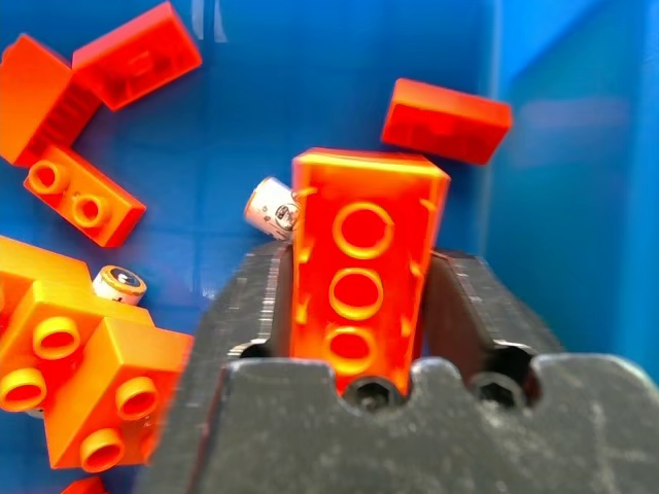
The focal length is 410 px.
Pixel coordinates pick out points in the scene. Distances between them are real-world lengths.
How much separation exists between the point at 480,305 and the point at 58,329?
102mm

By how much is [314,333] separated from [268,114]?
0.267 ft

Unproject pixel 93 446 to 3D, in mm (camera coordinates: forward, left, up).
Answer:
(102, 59, -51)

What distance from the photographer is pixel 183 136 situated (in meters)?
0.14

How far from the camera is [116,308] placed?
12.5 cm

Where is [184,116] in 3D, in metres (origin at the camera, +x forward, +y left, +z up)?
(0.142, 0.049, 0.046)

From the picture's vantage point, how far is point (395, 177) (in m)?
0.09

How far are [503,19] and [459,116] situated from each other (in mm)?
46

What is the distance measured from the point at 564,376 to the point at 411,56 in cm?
11.6

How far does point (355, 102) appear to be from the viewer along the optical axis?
140mm

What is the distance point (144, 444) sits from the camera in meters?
0.11

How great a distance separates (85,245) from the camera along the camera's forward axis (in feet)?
0.47

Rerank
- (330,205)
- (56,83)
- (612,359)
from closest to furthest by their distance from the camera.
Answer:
(612,359), (330,205), (56,83)

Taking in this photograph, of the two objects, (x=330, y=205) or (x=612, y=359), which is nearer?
(x=612, y=359)

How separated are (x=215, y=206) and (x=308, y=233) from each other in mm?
61

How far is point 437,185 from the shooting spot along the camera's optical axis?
0.291 feet

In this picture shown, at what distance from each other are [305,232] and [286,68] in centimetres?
7.5

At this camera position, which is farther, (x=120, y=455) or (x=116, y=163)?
(x=116, y=163)

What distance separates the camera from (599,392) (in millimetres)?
54

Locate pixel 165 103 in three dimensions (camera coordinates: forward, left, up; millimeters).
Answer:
(142, 56, 50)

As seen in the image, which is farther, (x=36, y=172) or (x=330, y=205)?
(x=36, y=172)

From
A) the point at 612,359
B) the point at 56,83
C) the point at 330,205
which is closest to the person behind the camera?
the point at 612,359

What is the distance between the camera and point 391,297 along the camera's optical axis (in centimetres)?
9.6
